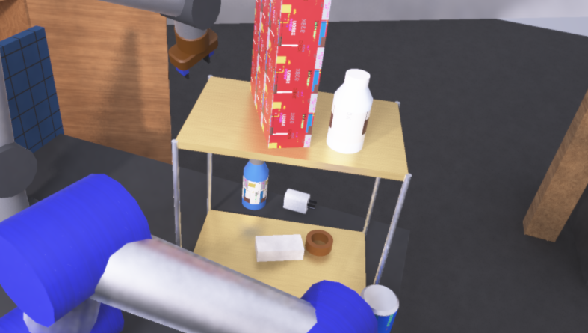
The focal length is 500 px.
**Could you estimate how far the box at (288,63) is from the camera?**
Approximately 59.4 centimetres

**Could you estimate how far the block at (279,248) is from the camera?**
Approximately 87.7 centimetres

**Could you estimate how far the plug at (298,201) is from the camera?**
Approximately 99.3 centimetres

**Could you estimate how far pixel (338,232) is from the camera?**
Approximately 96.3 centimetres

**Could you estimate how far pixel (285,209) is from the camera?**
Approximately 101.8 centimetres

